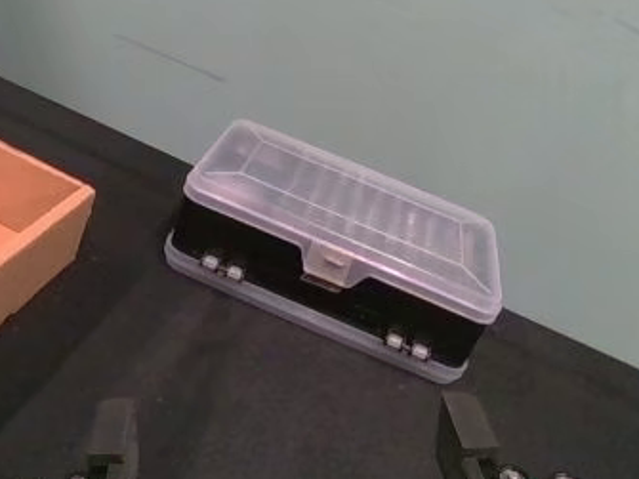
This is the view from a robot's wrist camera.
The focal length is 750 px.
Give the depth of the small plastic case near (338,243) relative to the camera. Reply in plain English. -> Depth: 13.8 inches.
Give the depth of the surface at (4,81) relative to the camera. Reply in plain English. -> Depth: 17.8 inches.
Give the depth of the surface at (294,294) relative to the camera. Reply in plain English. -> Depth: 14.4 inches.
Give the depth of the surface at (458,271) relative to the camera. Reply in plain English. -> Depth: 14.5 inches.
Give the depth of the surface at (58,33) relative to the camera. Reply in plain English. -> Depth: 28.8 inches.
